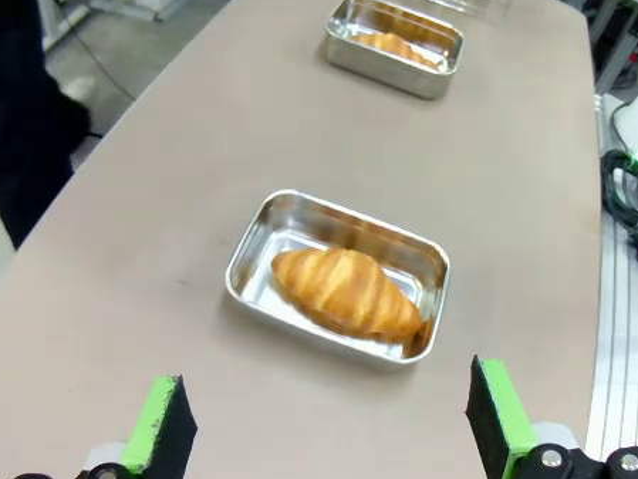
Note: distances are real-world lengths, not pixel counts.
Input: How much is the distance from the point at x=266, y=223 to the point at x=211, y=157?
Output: approx. 12.2 cm
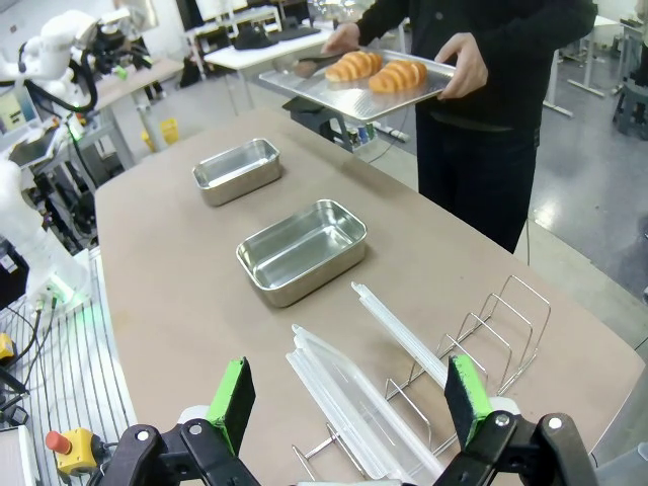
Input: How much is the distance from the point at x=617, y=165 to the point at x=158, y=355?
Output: approx. 288.2 cm
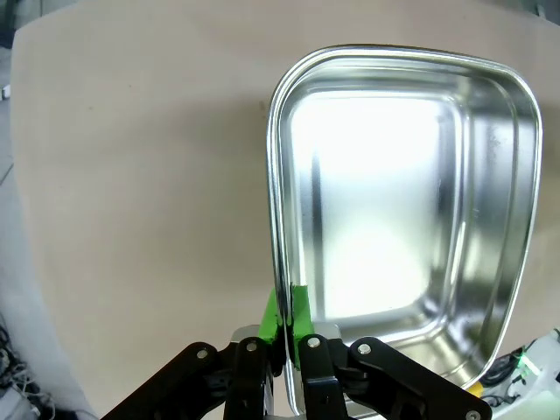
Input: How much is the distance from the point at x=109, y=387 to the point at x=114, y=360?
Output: approx. 5.8 cm
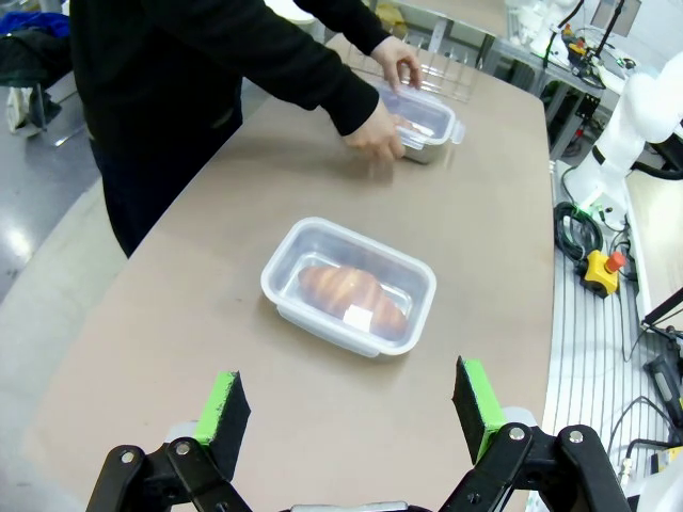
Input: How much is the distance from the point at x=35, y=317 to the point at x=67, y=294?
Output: approx. 18.6 cm
